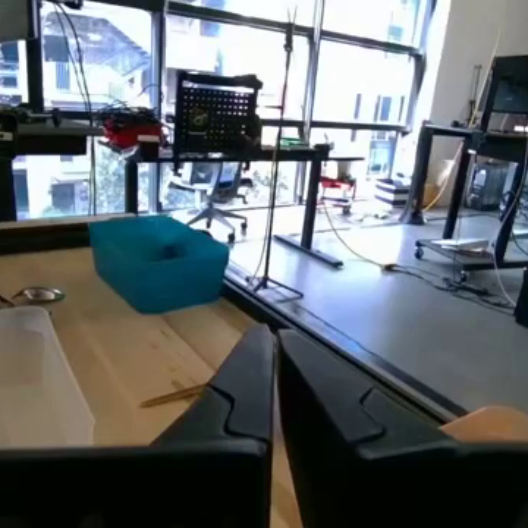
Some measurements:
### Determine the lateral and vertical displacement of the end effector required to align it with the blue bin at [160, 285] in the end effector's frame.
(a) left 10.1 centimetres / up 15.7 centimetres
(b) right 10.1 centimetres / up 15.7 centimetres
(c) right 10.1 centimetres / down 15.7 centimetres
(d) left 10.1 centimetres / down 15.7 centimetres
d

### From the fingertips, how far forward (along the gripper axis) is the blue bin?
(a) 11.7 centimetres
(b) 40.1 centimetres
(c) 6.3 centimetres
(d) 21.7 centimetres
b

